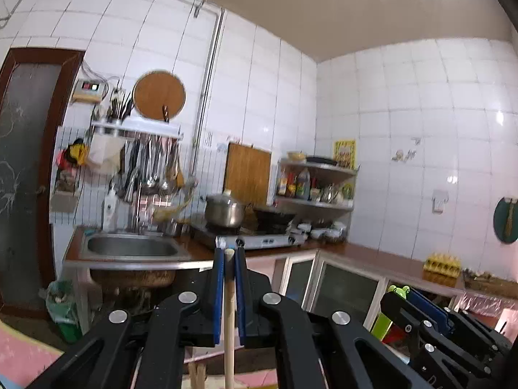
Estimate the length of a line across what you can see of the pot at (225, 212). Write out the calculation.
Actual size ≈ 22.8 cm
Edges: (206, 207), (245, 209)
Size in pixels = √((245 - 206)² + (209 - 207)²) = 39 px
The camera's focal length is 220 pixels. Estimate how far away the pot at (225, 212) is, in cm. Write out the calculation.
Distance from the camera = focal length × actual size / size in pixels = 220 × 22.8 / 39 = 128.6 cm
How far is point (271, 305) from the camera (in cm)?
7.8
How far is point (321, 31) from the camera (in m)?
1.575
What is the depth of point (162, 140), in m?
1.360
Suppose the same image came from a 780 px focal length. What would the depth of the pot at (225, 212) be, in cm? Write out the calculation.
Distance from the camera = focal length × actual size / size in pixels = 780 × 22.8 / 39 = 456.0 cm
